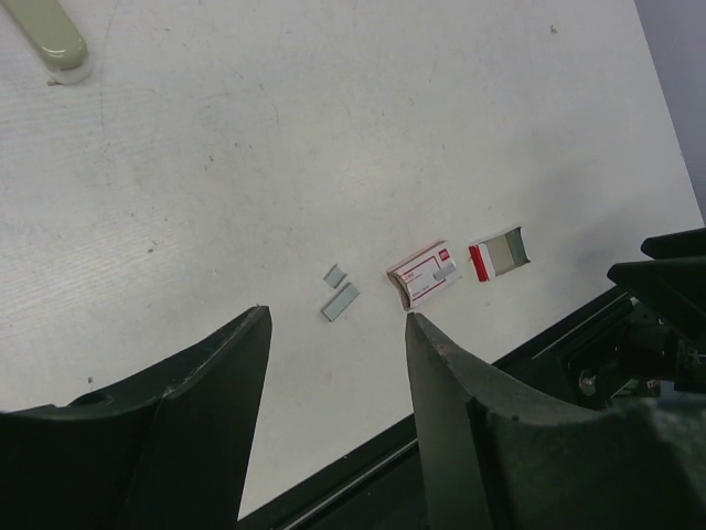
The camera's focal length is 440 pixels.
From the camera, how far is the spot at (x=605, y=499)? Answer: Seen from the camera, the spot at (x=605, y=499) lies at a depth of 38 millimeters.
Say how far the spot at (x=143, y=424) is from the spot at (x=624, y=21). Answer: From the spot at (x=143, y=424) to the spot at (x=624, y=21) it is 745 millimeters.
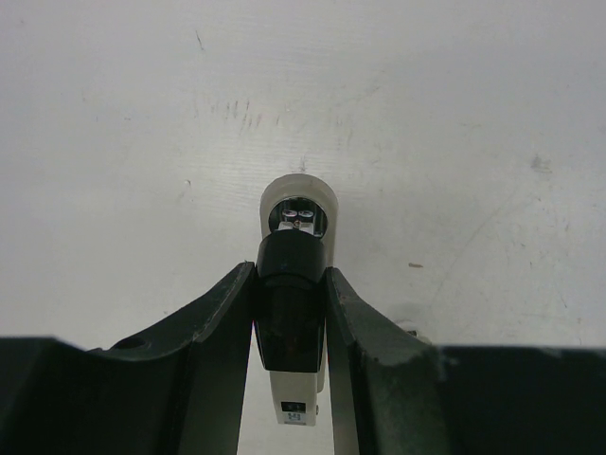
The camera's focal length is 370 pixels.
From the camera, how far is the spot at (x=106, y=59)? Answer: Seen from the camera, the spot at (x=106, y=59) lies at a depth of 307 millimeters.
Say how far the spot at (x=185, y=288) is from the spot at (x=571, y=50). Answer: From the spot at (x=185, y=288) to the spot at (x=571, y=50) it is 370 millimeters.
